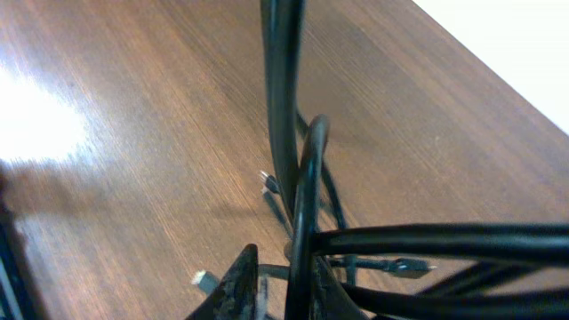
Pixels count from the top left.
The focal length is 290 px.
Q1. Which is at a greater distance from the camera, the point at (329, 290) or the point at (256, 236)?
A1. My answer is the point at (256, 236).

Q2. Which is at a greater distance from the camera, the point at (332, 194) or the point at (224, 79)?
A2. My answer is the point at (224, 79).

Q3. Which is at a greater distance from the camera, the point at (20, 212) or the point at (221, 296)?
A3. My answer is the point at (20, 212).

